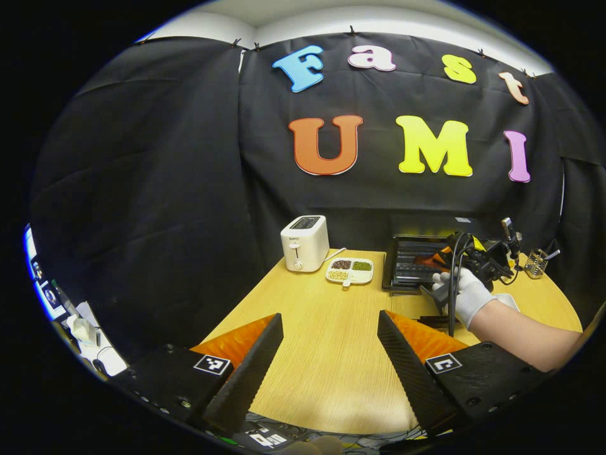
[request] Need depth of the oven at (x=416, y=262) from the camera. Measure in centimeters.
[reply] The z-distance from the camera to the oven at (x=416, y=262) is 53.3 cm.
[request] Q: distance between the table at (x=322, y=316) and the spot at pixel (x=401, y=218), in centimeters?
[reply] The segment joining the table at (x=322, y=316) and the spot at pixel (x=401, y=218) has a length of 39.5 cm.
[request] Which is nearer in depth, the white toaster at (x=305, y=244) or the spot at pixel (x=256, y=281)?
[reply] Checking the white toaster at (x=305, y=244) against the spot at pixel (x=256, y=281), the one with less depth is the white toaster at (x=305, y=244).
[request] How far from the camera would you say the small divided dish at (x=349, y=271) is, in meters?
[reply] The small divided dish at (x=349, y=271) has a depth from the camera of 0.602 m.
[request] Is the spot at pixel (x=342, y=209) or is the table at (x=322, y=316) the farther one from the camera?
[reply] Checking the spot at pixel (x=342, y=209) against the table at (x=322, y=316), the farther from the camera turns out to be the spot at pixel (x=342, y=209).
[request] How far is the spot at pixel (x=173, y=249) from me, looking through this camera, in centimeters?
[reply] From where the picture was taken, the spot at pixel (x=173, y=249) is about 62.3 cm away.
